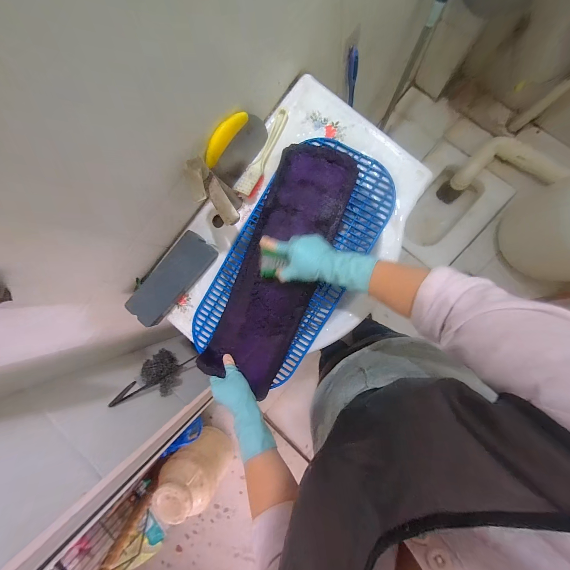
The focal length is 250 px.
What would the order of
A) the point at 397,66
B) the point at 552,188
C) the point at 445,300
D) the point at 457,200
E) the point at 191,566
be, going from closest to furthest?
the point at 445,300 → the point at 397,66 → the point at 552,188 → the point at 457,200 → the point at 191,566

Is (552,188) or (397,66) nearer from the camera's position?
(397,66)

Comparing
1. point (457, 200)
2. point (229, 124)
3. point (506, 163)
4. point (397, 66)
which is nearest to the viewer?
point (229, 124)

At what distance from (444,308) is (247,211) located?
1.406 feet

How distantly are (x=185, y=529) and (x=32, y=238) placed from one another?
6.047 feet

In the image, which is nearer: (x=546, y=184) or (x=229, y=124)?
(x=229, y=124)

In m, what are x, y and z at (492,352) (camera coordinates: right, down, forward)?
(0.193, 0.062, 0.229)

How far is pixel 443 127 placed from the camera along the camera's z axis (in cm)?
124.9

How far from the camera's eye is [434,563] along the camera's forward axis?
13.0 cm

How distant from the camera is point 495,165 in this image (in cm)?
120.4

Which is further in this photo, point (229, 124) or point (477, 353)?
point (229, 124)

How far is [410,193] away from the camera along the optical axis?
0.504m

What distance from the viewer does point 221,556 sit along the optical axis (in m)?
1.437

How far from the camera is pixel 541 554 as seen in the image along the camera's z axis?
120mm

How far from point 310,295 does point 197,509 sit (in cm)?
115.6

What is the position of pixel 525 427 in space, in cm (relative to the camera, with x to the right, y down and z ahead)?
(16.0, 9.5, 16.4)

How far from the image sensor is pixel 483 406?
0.652 feet

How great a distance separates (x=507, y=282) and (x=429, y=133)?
2.785 feet

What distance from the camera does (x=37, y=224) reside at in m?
0.399

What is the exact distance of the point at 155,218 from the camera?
52.4cm

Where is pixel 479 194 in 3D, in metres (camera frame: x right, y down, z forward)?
(1.016, -0.470, 1.287)

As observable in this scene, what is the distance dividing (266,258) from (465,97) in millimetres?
1417

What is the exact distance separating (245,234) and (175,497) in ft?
3.818
